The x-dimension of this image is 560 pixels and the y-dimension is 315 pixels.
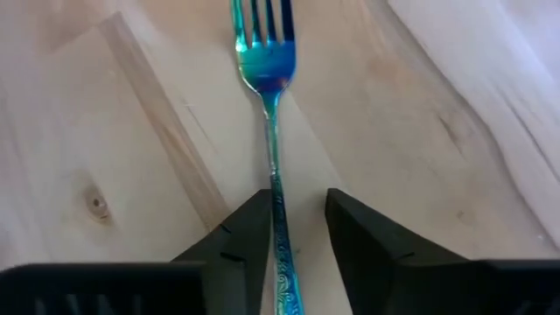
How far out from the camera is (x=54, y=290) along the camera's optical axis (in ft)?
0.12

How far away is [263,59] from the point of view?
0.10m

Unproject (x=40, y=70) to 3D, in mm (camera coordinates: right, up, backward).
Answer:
(-87, 31, -102)

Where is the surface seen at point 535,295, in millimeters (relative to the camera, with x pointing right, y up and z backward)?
(34, -19, -38)

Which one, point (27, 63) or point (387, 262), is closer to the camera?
point (387, 262)

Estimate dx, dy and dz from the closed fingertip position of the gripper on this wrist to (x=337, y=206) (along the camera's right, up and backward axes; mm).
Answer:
(7, 4, 25)

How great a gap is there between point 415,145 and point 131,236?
102mm

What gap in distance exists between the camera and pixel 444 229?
9.4 cm

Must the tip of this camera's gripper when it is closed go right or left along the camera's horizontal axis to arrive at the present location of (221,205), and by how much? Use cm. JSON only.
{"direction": "left", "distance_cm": 3.0}

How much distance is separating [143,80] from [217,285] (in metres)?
0.09

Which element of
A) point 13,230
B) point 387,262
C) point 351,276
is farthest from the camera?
point 13,230

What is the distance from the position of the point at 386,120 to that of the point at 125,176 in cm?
9.2

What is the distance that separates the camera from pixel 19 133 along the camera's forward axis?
0.337 ft

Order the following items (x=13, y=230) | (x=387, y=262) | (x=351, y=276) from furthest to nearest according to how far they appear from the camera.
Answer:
1. (x=13, y=230)
2. (x=351, y=276)
3. (x=387, y=262)

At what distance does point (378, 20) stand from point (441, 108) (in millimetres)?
36

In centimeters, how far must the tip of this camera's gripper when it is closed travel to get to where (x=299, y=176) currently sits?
1.8

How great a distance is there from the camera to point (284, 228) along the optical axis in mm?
95

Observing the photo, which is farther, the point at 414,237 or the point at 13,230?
the point at 13,230

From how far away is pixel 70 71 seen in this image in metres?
0.10

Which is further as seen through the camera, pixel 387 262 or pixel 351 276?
pixel 351 276

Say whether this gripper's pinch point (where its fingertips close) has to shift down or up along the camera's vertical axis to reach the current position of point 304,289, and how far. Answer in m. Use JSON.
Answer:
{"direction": "down", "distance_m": 0.026}

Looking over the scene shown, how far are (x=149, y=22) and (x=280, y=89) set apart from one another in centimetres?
5.3

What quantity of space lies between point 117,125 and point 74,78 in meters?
0.02

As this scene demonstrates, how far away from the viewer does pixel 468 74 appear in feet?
0.31

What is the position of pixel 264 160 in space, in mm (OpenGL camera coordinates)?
(-5, -1, -97)

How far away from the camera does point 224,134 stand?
0.321 ft

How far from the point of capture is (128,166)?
0.10 meters
